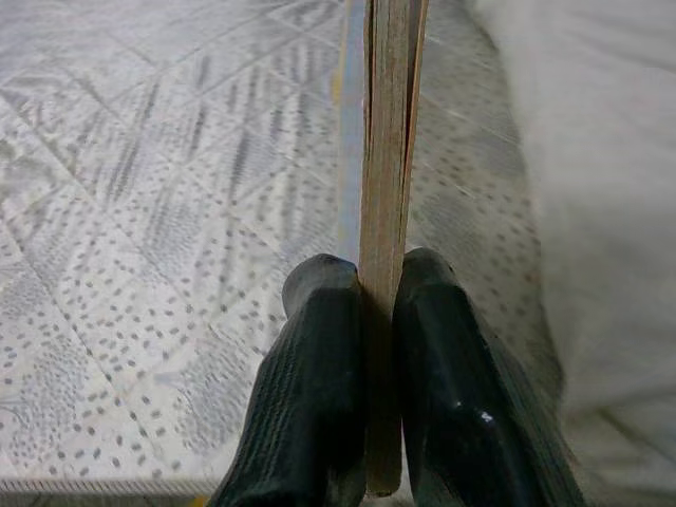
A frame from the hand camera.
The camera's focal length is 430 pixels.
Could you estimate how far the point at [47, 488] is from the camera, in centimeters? Approximately 36.7 centimeters.
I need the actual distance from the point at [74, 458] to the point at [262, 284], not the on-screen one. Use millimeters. Roughly 221 millimeters.
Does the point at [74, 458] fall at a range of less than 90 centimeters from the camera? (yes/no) Yes.
